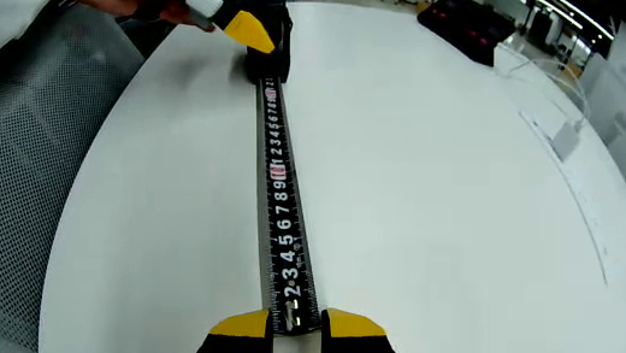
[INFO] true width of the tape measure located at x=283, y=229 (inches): 0.9
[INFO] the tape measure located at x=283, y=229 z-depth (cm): 14.6
